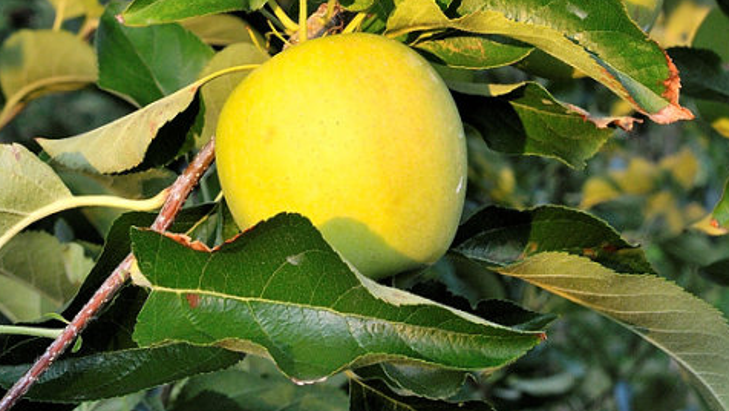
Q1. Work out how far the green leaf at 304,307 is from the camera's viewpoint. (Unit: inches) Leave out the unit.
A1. 17.3

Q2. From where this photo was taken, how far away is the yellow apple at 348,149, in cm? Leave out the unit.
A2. 48.0

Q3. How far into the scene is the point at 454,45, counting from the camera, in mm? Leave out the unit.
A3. 529

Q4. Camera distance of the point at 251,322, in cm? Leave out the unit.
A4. 44.3

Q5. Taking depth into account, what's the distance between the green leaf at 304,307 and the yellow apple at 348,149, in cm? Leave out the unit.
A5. 5.8

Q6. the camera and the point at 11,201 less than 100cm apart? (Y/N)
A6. Y

